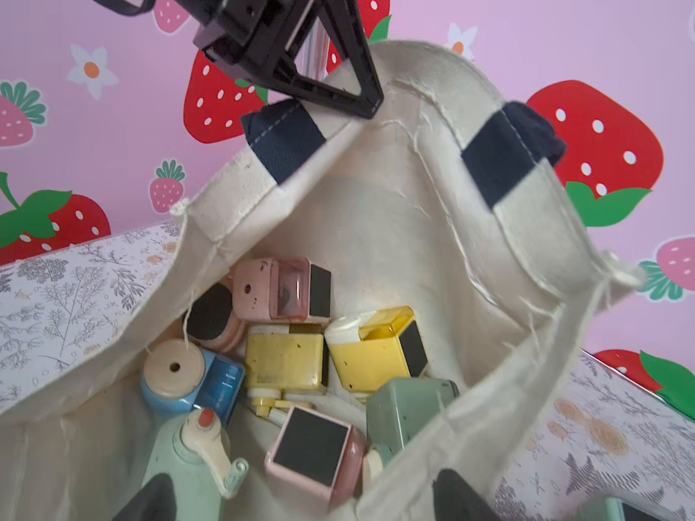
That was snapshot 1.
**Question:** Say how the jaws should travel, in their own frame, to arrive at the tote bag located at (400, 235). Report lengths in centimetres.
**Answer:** right: 7.8; up: 0.6; forward: 20.8

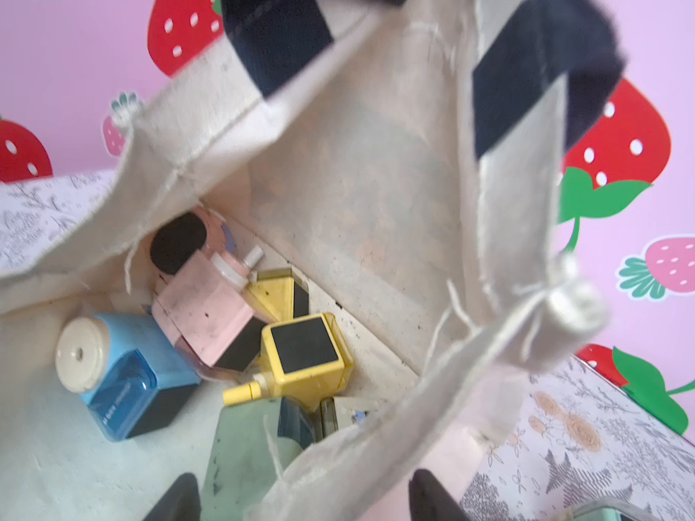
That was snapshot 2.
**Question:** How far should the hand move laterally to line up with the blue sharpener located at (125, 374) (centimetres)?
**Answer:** left: 11.9

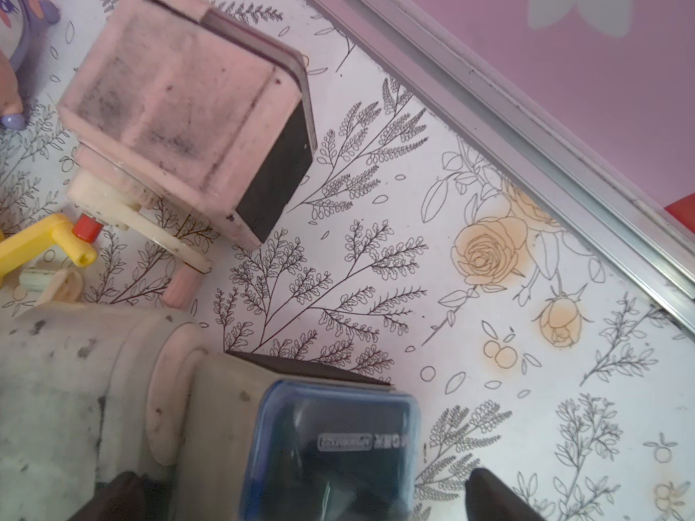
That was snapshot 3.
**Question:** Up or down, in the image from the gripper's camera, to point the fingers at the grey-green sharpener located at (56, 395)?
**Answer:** up

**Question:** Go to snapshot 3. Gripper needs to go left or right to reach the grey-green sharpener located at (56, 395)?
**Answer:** left

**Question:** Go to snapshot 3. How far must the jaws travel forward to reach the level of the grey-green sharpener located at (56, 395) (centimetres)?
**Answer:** 2.1

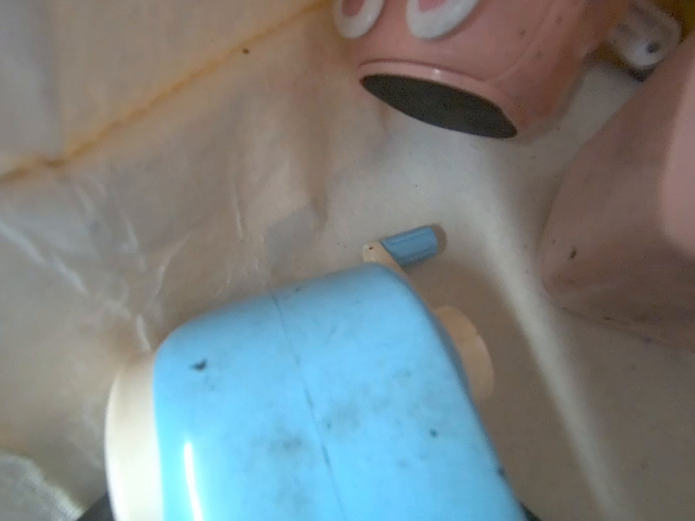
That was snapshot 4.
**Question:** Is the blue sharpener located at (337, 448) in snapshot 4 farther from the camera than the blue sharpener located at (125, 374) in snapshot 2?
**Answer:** no

